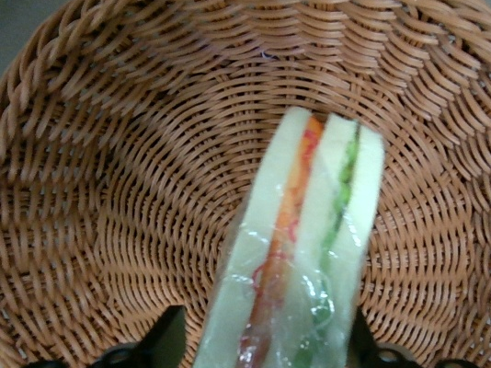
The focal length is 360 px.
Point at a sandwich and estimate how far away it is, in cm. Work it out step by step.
Pixel: (294, 283)
Opposite edges: (226, 259), (357, 295)
Apparent size = √((357 - 226)² + (295 - 259)²) = 136 px
Real size ≈ 5.2 cm
Depth = focal length · real size / apparent size = 360 · 5.2 / 136 = 13.8 cm
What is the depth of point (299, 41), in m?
0.167
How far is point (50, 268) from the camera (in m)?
0.198
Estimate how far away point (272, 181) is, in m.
0.148
